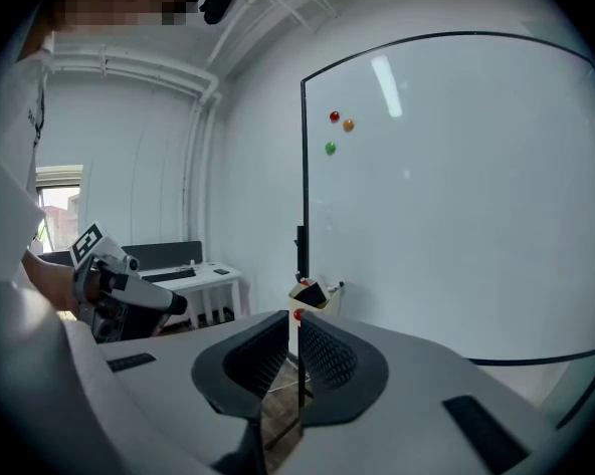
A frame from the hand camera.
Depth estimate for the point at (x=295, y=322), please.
38.2 cm.
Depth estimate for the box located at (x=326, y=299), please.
33.7 cm.
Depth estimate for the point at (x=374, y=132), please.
30.2 cm.
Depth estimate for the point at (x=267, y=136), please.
109.1 cm.
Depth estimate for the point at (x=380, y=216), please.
32.0 cm.
